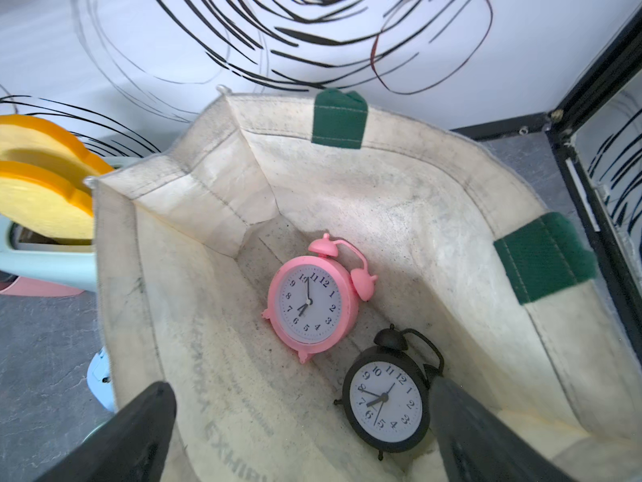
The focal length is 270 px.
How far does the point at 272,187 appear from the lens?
334mm

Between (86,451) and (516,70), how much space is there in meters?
0.476

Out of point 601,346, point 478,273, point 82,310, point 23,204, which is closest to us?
point 601,346

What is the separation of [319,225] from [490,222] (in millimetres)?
214

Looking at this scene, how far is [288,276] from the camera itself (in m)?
0.333

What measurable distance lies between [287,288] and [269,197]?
113mm

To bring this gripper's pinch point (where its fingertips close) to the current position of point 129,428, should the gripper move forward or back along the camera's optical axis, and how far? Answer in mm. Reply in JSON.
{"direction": "back", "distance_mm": 26}

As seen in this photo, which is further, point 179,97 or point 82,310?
point 82,310

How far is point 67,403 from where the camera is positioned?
37.2 cm

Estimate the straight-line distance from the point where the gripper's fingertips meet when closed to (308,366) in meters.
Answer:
0.251

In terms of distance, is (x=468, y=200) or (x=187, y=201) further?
(x=187, y=201)

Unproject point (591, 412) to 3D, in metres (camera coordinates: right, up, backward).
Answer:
(0.118, -0.070, -0.127)

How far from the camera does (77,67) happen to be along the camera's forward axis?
0.963 feet

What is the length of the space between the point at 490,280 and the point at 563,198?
0.272 m

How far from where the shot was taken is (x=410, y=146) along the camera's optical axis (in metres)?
0.207

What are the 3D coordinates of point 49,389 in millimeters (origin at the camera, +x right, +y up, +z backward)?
(-418, -213, -382)

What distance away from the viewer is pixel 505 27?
0.299 metres

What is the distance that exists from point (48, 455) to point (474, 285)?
0.575m

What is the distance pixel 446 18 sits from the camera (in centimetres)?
28.5

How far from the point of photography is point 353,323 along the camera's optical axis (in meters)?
0.325

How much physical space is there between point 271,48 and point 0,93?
0.355 metres

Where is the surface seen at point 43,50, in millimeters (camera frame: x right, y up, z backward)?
(-307, 197, -273)

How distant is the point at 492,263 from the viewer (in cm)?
18.0

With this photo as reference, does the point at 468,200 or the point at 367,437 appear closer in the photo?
the point at 468,200

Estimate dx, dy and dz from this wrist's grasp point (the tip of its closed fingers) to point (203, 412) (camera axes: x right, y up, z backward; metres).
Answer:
(-0.077, -0.062, -0.089)

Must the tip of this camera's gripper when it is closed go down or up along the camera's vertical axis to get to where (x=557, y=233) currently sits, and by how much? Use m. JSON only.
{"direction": "up", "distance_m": 0.054}

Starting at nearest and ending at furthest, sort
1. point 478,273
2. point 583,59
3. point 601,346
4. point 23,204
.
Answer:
point 601,346 → point 478,273 → point 23,204 → point 583,59
